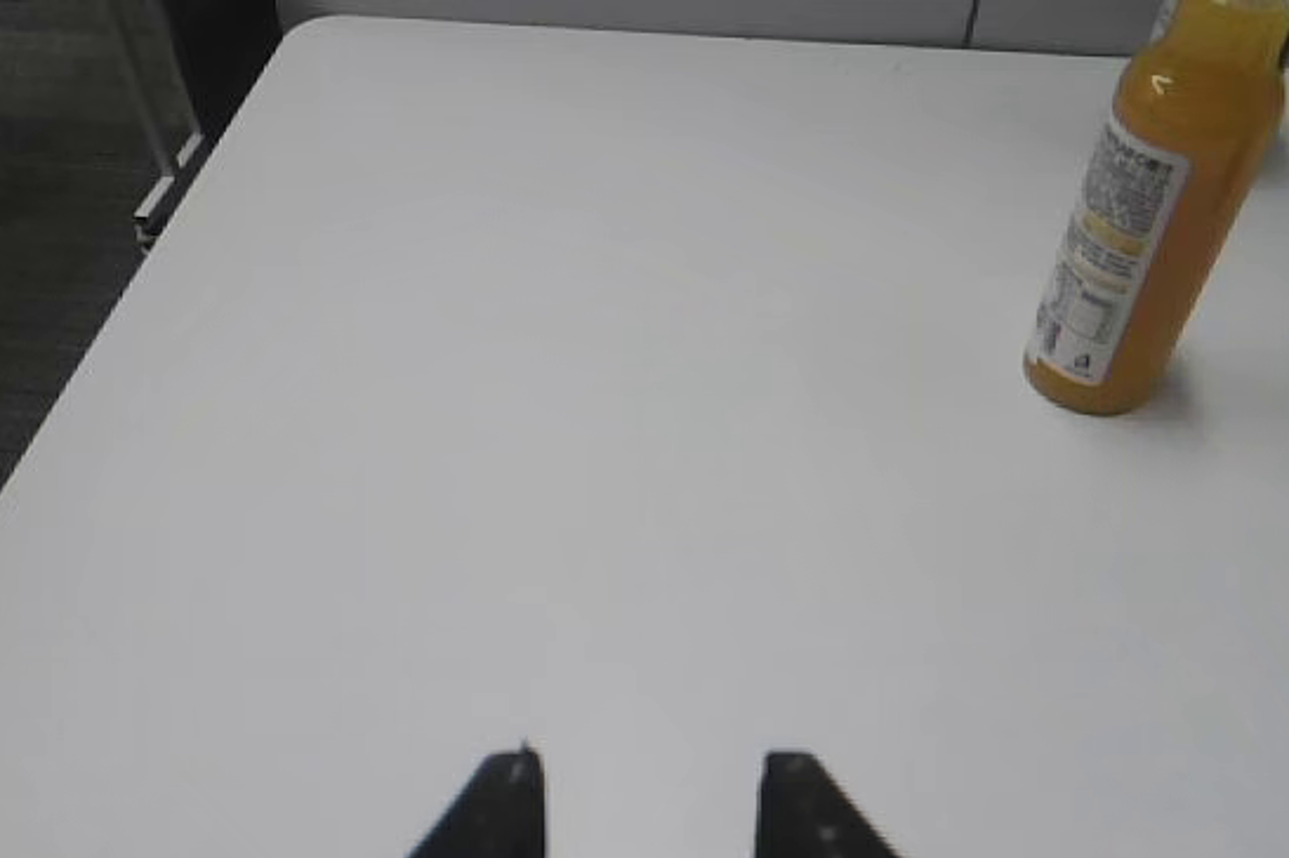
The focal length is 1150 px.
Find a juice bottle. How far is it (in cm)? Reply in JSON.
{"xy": [1153, 213], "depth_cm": 40.4}
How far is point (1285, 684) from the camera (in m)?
0.391
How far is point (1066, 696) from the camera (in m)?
0.391
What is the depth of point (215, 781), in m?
0.385
